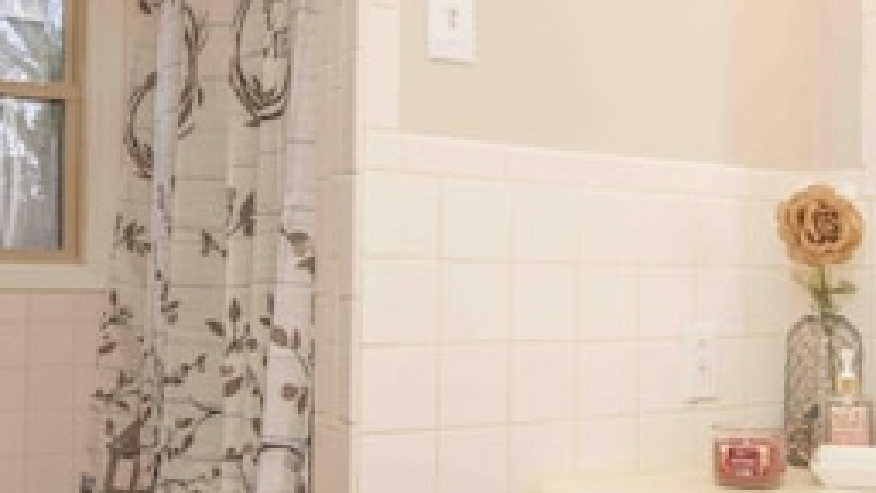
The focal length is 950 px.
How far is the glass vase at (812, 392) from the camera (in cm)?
154.5
